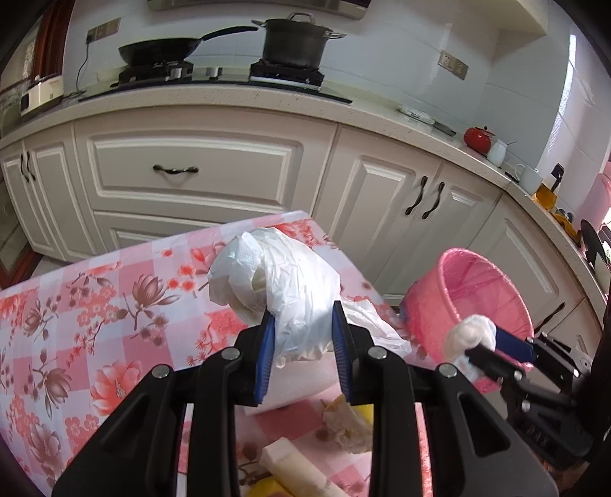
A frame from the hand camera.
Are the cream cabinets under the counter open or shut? They are shut
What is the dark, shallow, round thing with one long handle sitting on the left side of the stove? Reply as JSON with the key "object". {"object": "frying pan"}
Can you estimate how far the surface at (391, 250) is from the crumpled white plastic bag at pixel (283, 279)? They're about 0.708 meters apart.
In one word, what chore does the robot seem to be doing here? Cleaning
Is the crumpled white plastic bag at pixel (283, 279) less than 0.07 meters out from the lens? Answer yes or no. no
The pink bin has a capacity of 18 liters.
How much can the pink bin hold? 18 liters
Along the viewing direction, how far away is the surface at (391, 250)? 0.740 meters, roughly.
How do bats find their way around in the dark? Most bats make high-pitched calls and listen for the echoes.
